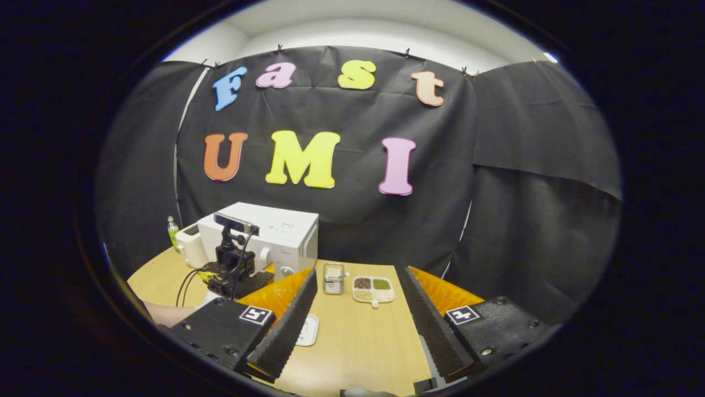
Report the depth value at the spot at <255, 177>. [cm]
81 cm
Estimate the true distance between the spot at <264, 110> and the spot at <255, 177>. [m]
0.42 m
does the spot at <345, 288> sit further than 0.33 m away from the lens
Yes
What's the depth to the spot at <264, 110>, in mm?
730 mm
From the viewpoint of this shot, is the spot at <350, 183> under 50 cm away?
No
